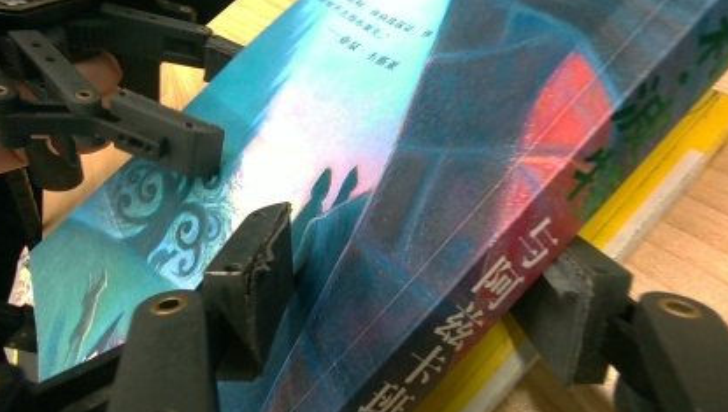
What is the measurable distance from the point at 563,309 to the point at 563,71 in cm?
5.0

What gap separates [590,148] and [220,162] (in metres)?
0.123

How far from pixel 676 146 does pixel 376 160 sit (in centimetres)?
9.8

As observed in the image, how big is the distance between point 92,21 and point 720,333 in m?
0.246

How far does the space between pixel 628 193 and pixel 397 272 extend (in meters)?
0.087

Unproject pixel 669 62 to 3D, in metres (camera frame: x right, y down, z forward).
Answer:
(0.068, -0.032, 0.085)

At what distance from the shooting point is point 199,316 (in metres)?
0.062

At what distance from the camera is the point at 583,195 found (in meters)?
0.074

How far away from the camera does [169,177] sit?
0.166 meters

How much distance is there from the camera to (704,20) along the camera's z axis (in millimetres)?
80

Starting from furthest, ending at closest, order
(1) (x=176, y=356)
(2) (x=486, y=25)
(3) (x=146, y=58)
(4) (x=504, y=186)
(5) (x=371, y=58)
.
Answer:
(3) (x=146, y=58) → (5) (x=371, y=58) → (2) (x=486, y=25) → (4) (x=504, y=186) → (1) (x=176, y=356)

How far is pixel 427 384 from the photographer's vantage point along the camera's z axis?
7.9cm

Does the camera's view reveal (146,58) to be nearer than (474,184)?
No

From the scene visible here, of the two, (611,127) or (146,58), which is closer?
(611,127)

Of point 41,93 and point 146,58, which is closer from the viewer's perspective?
point 41,93

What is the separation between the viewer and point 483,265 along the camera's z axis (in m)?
0.073

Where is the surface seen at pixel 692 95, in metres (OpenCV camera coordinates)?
(0.069, -0.023, 0.080)

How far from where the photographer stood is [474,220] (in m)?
0.077

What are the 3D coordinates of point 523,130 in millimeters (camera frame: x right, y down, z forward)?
(34, -16, 80)

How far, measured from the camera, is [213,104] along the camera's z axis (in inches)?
6.74

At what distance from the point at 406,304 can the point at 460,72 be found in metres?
0.061

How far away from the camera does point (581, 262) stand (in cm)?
7.0

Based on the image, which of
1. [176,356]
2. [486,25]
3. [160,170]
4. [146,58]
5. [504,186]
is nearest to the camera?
[176,356]
